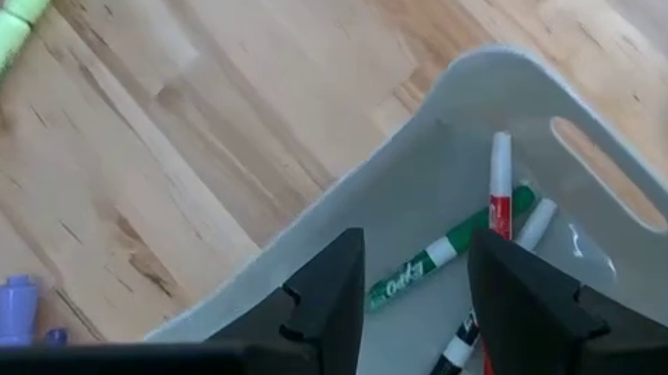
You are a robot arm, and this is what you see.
Input: How far is the bin at 596,264 displaced sideways from the gripper fingers?
A) 9 centimetres to the left B) 9 centimetres to the right
Output: B) 9 centimetres to the right
Input: Please check if the fingers are aligned to the green-and-white pen at 448,254 within 5 centimetres.
A) Yes B) No
Output: B) No
Input: Tell me the distance from the viewpoint to the bin at 596,264.
A) 43 centimetres B) 22 centimetres C) 11 centimetres
Output: B) 22 centimetres
Input: Operator check: the red-and-white pen at 501,188 left or right of TCP?
A) right B) left
Output: A) right
Input: What advance is still needed to bring the fingertips level with the red-and-white pen at 501,188?
A) 10 centimetres B) 1 centimetre C) 2 centimetres D) 5 centimetres
Output: A) 10 centimetres
